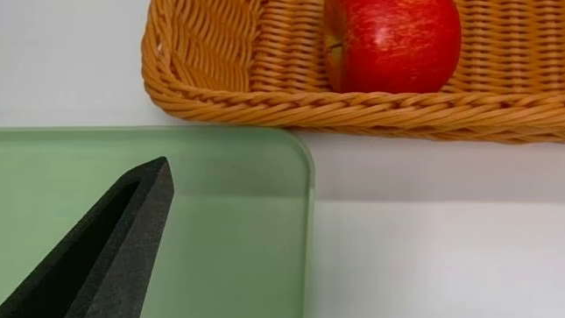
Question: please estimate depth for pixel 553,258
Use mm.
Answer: Approximately 311 millimetres

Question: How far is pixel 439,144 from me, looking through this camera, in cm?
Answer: Approximately 35.5 centimetres

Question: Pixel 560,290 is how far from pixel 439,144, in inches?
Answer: Approximately 4.5 inches

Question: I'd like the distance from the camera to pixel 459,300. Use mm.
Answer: Approximately 309 millimetres

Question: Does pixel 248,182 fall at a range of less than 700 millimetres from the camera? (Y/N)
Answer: Y

